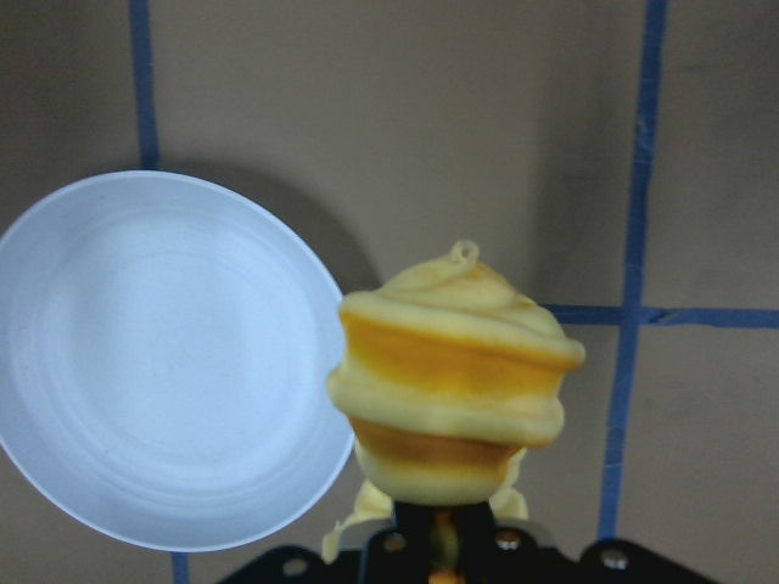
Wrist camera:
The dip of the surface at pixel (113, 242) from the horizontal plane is 14°.
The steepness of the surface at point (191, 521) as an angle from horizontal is 50°.
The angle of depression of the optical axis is 76°.
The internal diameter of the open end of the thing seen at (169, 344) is 19.0 cm.
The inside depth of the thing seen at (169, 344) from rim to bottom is 2.4 cm.
